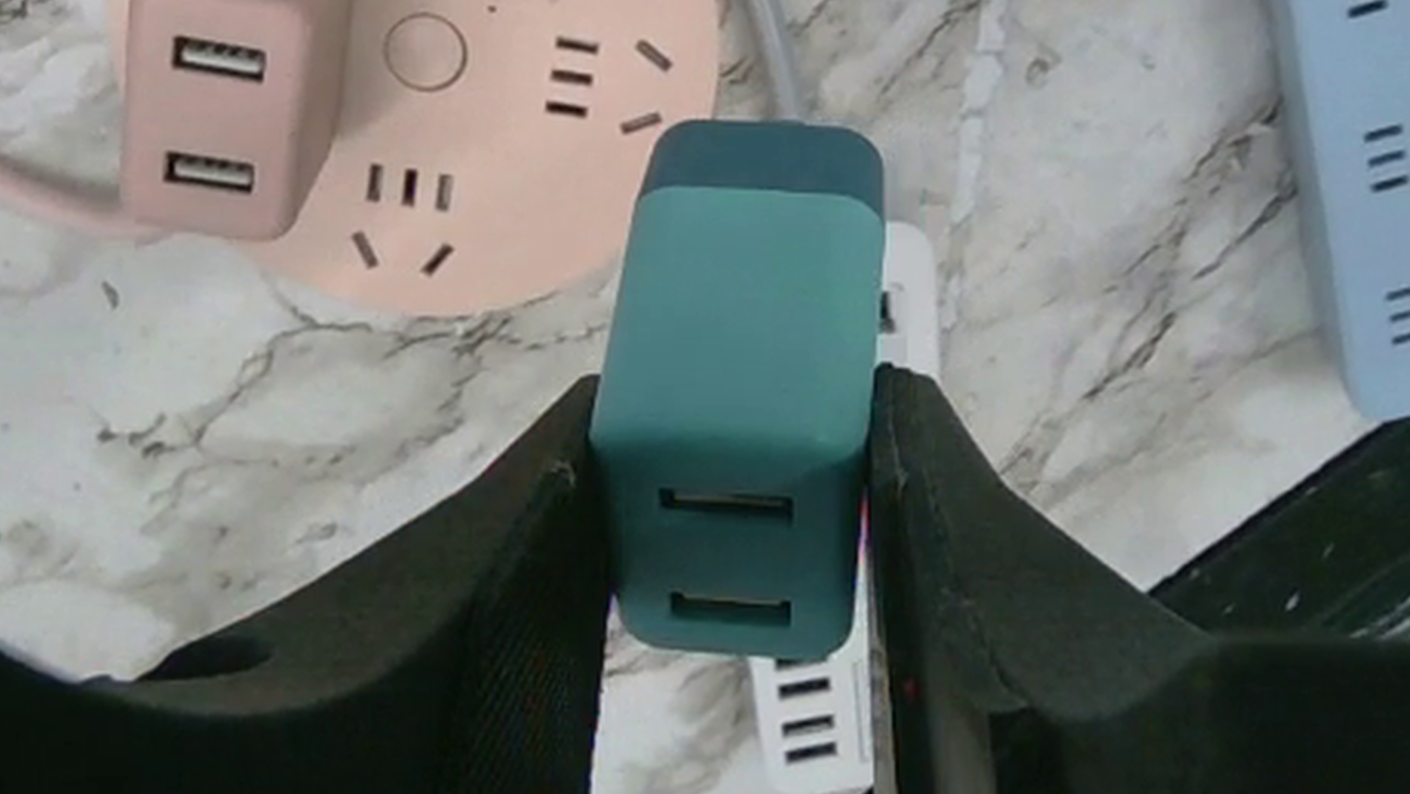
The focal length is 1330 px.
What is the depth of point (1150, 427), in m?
0.343
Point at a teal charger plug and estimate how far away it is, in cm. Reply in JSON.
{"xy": [727, 421], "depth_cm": 12.1}
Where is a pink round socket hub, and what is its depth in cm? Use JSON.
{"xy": [531, 53], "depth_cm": 24.5}
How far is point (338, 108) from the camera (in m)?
0.235
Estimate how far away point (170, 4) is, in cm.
18.7
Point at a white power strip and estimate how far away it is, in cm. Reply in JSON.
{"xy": [810, 694], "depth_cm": 32.2}
